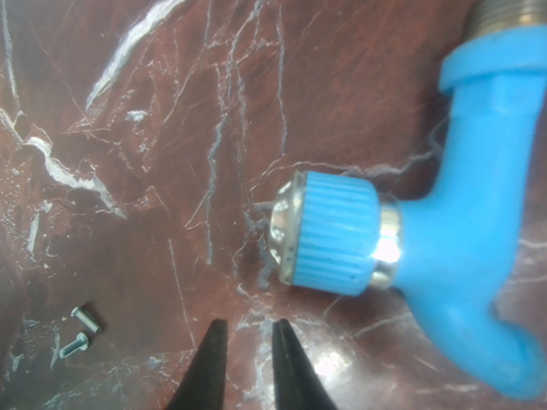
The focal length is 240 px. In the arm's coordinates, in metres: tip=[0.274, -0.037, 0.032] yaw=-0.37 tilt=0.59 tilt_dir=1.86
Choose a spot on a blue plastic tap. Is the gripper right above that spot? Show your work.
Blue plastic tap: pixel (464, 207)
Where the gripper would land: (268, 306)
Error right in the picture ≈ 0.066 m
Error up in the picture ≈ 0.048 m
Picture right, in the arm's axes = (cos(yaw), sin(yaw)) = (cos(-0.37), sin(-0.37)) = (0.932, -0.362)
Picture up, in the arm's axes = (-sin(yaw), cos(yaw)) = (0.362, 0.932)
Move = error right × picture right + error up × picture up = 0.066 × (0.932, -0.362) + 0.048 × (0.362, 0.932) = (0.079, 0.021) m
New position = tip + move = (0.274, -0.037) + (0.079, 0.021) = (0.353, -0.016) m
Distance to move = √(0.079² + 0.021²) = 0.082 m
Lined up (within 0.02 m)? 0.082 ≥ 0.02, so no
